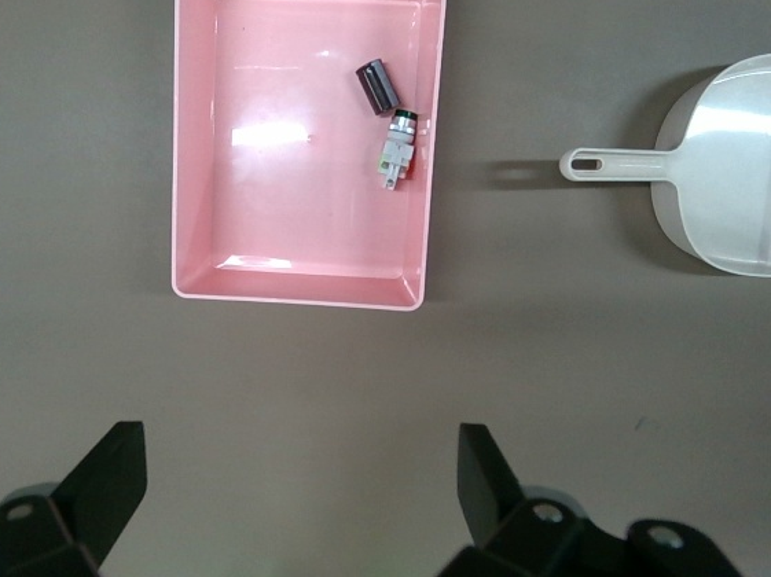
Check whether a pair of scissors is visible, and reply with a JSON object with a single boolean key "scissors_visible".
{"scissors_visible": false}
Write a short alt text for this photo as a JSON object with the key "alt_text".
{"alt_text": "Overhead view of a pink tray holding two small parts, with a white scoop to its right and black gripper fingers below on a grey surface."}
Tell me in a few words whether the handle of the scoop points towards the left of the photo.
Yes, it points left.
Left or right: which way must the jaws travel to line up with the white component located at [393, 157]?
Right
